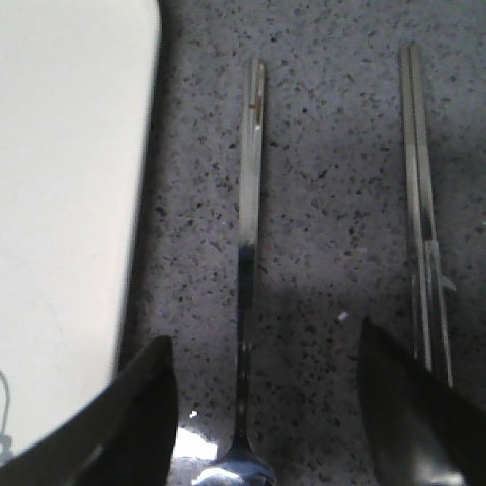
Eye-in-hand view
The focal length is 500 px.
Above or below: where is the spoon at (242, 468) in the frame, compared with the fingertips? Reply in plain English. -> In the frame, the spoon at (242, 468) is below the fingertips.
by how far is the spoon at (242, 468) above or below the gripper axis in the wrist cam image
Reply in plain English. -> It's 5.2 cm down.
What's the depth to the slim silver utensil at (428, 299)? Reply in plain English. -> The depth is 17.4 cm.
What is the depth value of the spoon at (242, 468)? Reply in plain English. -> The camera is 15.4 cm from the spoon at (242, 468).
